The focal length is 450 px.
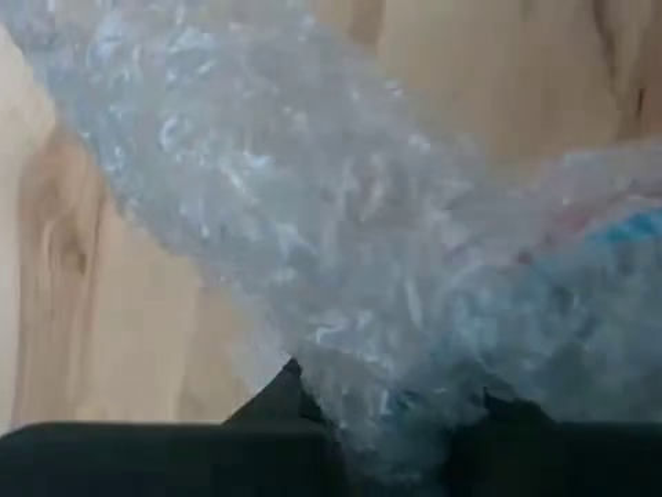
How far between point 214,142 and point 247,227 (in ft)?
0.101

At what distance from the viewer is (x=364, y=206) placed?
0.503 feet

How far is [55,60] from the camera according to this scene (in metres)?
0.147

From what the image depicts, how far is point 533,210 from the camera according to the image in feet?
0.534

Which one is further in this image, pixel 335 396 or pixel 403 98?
pixel 403 98

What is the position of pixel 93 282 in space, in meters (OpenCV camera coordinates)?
(-0.085, 0.012, 0.157)

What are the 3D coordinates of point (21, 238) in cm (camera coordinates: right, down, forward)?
(-11.0, -0.4, 15.6)

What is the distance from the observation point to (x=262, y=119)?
0.154 m

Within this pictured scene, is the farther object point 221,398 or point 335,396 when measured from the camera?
point 221,398

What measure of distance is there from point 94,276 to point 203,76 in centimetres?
8.0

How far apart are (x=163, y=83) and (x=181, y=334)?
0.088m

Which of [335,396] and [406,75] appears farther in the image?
[406,75]

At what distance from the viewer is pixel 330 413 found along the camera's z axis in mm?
60

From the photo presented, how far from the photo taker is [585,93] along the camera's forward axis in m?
0.150

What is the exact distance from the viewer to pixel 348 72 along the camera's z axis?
0.158m

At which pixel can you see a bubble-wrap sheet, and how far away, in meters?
(294, 209), 0.152 meters

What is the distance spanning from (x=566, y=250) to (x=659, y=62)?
2.66 inches

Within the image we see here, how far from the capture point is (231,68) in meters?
0.152
